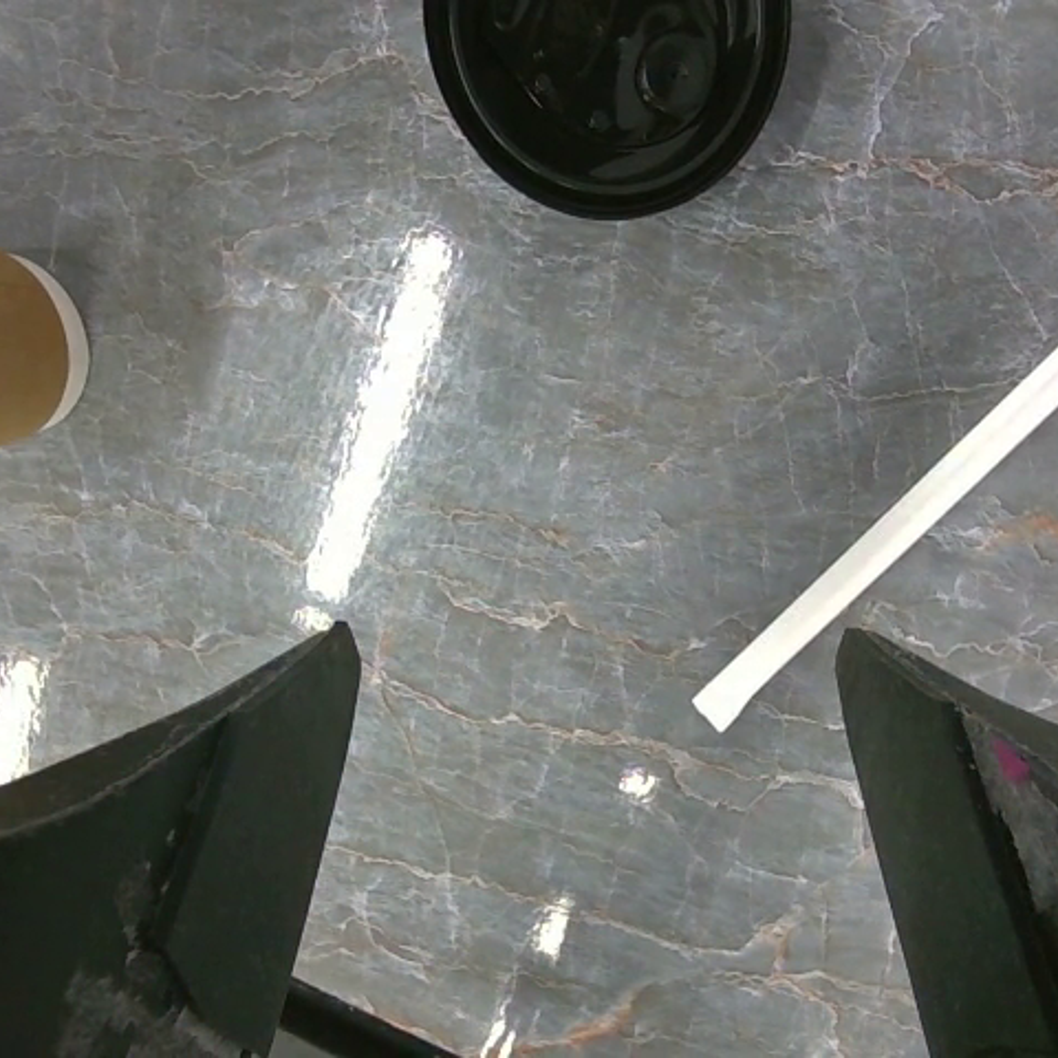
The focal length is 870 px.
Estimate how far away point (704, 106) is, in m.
0.23
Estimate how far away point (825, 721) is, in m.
0.28
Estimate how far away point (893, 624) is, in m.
0.27
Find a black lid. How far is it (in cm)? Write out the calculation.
Pixel: (607, 109)
Edges: (450, 109), (770, 109)
Span in the image = 770 − 450 = 320 px
Physical span ≈ 8.1 cm
Depth = focal length × physical span ÷ span in the image = 870 × 8.1 ÷ 320 = 22.0 cm
